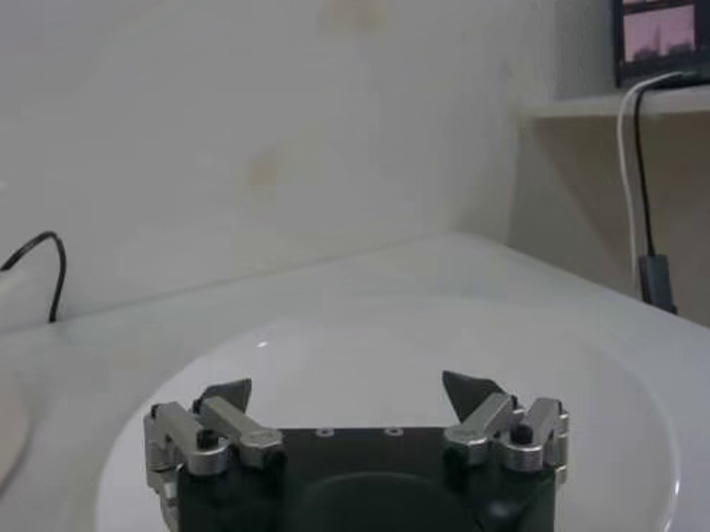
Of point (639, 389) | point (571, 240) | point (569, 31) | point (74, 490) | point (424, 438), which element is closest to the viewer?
point (424, 438)

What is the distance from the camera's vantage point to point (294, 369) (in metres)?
0.373

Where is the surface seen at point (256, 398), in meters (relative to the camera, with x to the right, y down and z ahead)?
(-0.073, 0.097, 0.346)

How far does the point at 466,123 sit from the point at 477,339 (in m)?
0.399

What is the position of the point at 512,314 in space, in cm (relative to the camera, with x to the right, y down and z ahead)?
(11.8, 3.7, 36.5)

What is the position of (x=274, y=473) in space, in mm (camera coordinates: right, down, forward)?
(-24, 62, 140)

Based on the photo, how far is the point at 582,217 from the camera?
29.74 inches

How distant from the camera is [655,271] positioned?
0.497 meters

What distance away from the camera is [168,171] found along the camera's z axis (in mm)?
592

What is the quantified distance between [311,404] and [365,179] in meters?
0.389

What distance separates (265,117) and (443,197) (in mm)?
270

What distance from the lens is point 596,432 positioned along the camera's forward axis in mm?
262

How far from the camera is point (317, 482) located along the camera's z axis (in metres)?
0.137

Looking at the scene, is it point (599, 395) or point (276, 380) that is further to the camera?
point (276, 380)

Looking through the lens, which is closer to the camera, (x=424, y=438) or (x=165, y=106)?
(x=424, y=438)

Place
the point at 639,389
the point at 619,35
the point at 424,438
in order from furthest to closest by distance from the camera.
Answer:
1. the point at 619,35
2. the point at 639,389
3. the point at 424,438

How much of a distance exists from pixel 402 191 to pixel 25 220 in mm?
490

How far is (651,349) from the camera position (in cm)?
34.6

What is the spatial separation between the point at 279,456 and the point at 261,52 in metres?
0.551

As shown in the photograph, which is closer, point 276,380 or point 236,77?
point 276,380

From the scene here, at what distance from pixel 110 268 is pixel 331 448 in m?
0.552

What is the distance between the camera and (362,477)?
0.138m

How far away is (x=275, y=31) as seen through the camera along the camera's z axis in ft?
1.907
